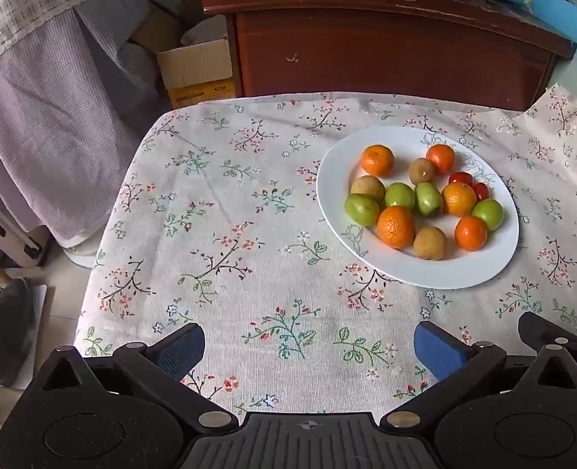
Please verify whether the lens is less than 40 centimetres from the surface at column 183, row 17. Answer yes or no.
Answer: No
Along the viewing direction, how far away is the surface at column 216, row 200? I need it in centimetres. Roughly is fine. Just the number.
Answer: 31
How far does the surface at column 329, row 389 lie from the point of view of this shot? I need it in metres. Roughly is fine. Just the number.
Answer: 0.20
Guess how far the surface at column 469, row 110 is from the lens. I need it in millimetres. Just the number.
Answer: 385
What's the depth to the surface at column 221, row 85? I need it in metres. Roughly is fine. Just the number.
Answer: 0.50
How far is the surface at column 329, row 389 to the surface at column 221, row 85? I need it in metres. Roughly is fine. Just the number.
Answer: 0.49
